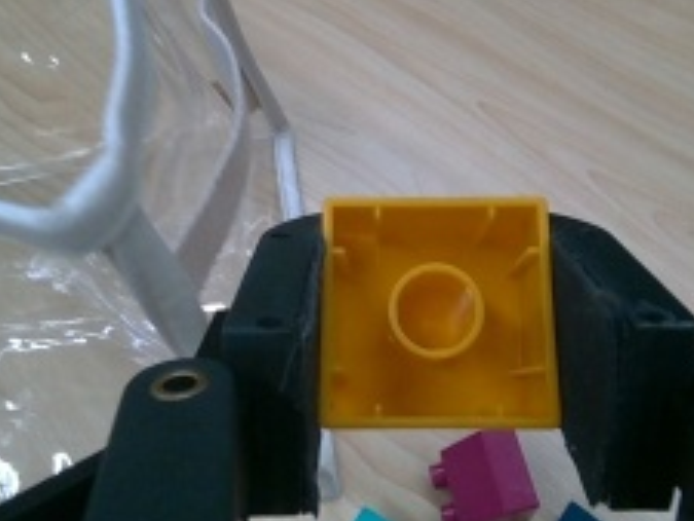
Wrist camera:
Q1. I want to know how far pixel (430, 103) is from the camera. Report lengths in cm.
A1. About 38.4 centimeters

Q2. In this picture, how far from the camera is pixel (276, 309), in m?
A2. About 0.079 meters

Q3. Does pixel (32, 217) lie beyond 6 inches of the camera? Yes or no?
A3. No

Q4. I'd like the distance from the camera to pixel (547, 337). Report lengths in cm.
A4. About 9.1 centimeters

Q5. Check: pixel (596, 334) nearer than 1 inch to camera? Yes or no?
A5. No

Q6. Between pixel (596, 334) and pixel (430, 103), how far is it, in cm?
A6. About 32.3 centimeters

